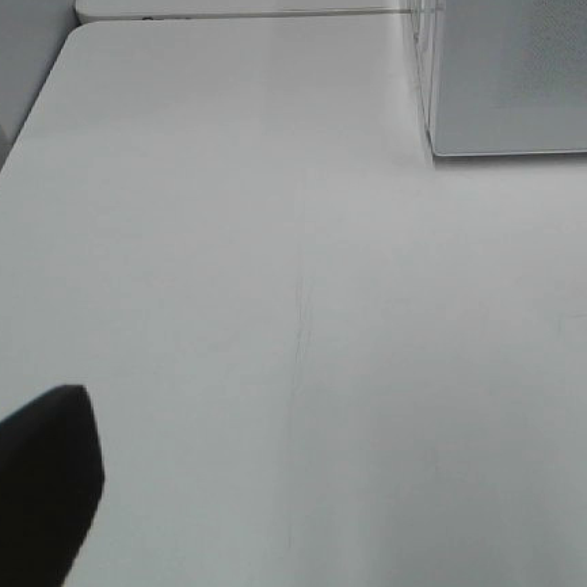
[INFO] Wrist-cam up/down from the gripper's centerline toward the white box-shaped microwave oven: up
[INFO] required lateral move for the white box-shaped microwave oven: right
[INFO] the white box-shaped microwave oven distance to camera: 0.456m
